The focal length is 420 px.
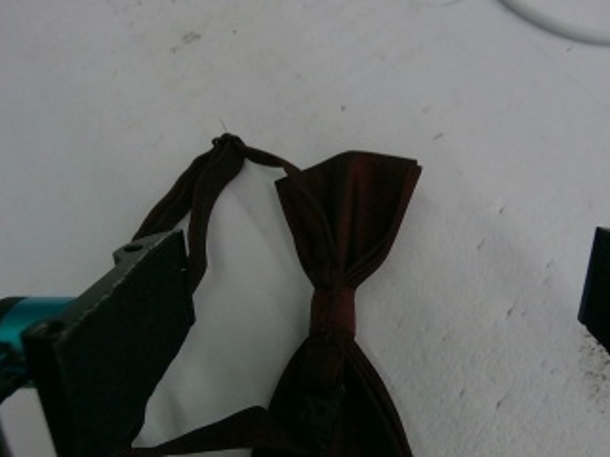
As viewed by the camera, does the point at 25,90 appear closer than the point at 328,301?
No

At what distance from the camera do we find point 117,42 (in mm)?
207

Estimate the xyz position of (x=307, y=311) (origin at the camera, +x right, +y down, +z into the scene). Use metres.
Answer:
(0.001, 0.032, 0.159)

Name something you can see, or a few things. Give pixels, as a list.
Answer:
- bow tie [342, 286]

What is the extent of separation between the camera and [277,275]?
6.47 inches

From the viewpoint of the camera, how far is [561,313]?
15.4 centimetres

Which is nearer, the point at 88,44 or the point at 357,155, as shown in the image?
the point at 357,155

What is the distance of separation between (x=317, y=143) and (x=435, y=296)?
3.25 inches

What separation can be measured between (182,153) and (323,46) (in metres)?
0.086

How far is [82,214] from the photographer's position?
17.7cm

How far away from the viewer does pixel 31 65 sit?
204 millimetres

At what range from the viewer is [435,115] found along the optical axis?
0.187 m

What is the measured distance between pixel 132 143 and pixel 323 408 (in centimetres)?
13.7

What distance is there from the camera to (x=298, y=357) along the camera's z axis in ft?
0.466

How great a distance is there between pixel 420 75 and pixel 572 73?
7.7 cm

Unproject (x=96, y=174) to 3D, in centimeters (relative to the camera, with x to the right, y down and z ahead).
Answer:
(-8.8, -2.3, 18.3)

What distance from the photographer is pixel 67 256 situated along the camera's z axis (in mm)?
171

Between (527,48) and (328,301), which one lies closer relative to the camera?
(328,301)
